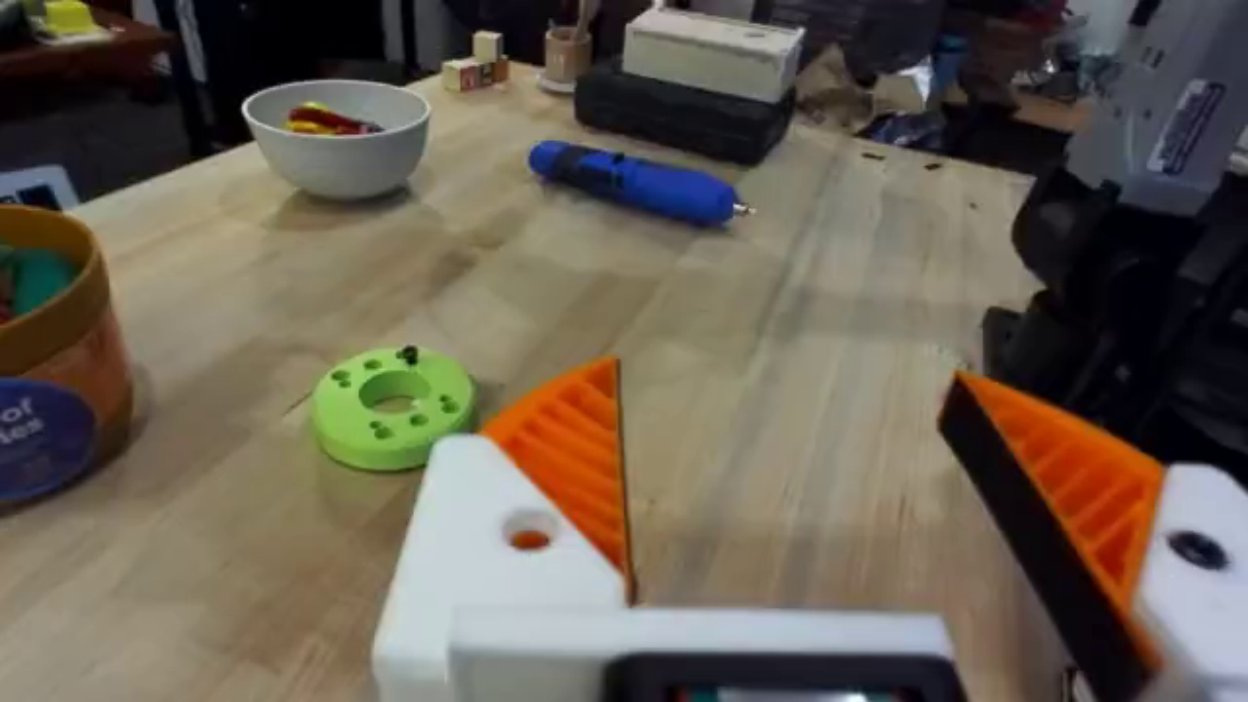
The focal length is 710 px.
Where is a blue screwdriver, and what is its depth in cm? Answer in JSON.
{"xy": [634, 186], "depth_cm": 64.8}
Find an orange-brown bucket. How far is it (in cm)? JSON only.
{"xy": [39, 371], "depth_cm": 30.6}
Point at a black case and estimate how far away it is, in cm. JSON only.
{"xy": [681, 108], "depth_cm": 78.1}
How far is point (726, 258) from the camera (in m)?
0.609
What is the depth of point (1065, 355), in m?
0.424
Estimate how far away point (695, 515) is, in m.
0.371
